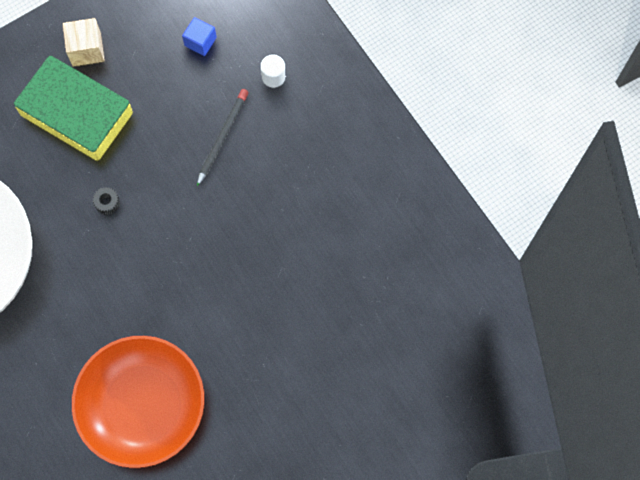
How much more depth does the bowl near <137, 401> have than the surface at <572, 453>? Measure in feet. Number only.
Answer:
0.6
How much farther than the surface at <573, 408> is the pen near <222, 135> from the camera? Measure in feet. Number only.
Answer:
1.0
Guess how far the gear near <109, 206> is from the lens. Measure in feet. Number only.
Answer:
4.2
For this image, determine the depth of the surface at <77, 73>. Measure in feet. Number only.
Answer:
4.3
How far away from the viewer does the cube near <199, 36> sit? Measure in feet. Number only.
Answer:
4.4
How far away from the viewer does the surface at <376, 107> sit? Measure in feet. Number only.
Answer:
4.4
